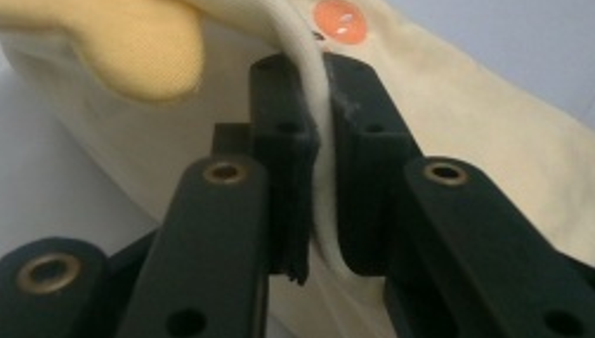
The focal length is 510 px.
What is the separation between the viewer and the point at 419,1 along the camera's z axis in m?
0.344

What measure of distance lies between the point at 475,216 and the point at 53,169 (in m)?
0.171

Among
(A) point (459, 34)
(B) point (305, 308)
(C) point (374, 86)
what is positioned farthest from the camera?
(A) point (459, 34)

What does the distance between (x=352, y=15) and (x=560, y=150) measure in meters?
0.134

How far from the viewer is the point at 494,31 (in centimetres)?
35.2

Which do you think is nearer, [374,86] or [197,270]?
[197,270]

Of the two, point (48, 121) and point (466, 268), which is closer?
point (466, 268)

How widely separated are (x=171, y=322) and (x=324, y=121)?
5.5cm

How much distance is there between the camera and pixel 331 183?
9.7 cm

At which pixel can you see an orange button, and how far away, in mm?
[338,17], 280 mm

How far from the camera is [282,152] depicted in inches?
3.45

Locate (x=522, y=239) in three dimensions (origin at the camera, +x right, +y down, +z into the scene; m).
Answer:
(0.029, 0.009, 0.068)

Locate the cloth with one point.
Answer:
[317,117]

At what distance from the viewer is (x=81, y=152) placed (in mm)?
202

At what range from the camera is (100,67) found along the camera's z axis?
0.102 meters

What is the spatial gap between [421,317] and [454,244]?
20 millimetres

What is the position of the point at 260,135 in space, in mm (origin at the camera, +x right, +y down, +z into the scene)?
(-6, -6, 87)

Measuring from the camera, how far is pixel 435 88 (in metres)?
0.281

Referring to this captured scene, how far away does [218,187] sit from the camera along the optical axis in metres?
0.077
